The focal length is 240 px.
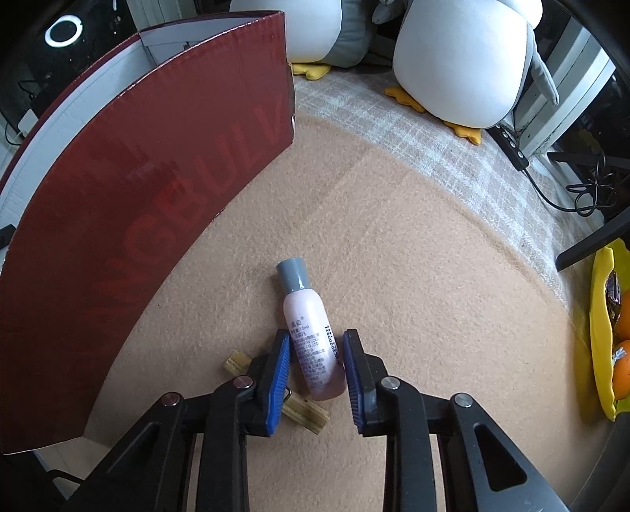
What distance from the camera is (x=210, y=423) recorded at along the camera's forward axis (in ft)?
0.18

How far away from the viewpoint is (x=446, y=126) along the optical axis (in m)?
0.18

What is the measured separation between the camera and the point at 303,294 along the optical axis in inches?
4.56

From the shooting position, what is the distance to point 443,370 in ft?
0.40

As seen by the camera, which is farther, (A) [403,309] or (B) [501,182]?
(B) [501,182]

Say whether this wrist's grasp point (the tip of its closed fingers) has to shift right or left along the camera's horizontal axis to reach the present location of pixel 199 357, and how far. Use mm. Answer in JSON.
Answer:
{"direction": "left", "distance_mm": 67}

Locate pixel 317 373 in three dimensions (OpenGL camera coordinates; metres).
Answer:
(0.001, -0.046, -0.105)

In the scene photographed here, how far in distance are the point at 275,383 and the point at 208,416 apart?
0.090 ft

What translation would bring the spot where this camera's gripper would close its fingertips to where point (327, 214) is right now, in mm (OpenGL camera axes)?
(6, 73, -15)

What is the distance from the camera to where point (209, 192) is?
119mm

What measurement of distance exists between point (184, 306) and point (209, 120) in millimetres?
102

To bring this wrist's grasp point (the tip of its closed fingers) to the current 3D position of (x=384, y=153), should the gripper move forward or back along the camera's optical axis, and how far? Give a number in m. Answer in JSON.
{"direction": "forward", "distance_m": 0.029}

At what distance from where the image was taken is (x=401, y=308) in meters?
0.13

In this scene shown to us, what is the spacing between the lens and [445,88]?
132mm

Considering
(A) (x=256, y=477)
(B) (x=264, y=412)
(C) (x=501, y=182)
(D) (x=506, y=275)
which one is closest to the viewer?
(B) (x=264, y=412)

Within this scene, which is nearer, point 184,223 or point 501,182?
point 184,223

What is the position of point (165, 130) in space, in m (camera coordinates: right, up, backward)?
(-0.059, 0.056, -0.069)

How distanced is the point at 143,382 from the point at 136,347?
2.3cm

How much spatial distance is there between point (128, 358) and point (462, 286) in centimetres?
22.2

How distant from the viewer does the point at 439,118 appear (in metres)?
0.18

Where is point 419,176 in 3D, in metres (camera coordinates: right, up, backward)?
(0.075, 0.070, -0.154)

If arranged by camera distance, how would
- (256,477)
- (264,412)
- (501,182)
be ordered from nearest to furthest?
(264,412)
(256,477)
(501,182)

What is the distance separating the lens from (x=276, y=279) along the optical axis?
0.13 meters

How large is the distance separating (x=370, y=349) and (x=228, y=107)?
14.1 centimetres

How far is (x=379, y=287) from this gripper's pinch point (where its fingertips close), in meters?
0.04

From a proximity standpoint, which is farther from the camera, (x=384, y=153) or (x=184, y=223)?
(x=384, y=153)

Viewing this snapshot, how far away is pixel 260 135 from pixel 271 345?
0.389ft
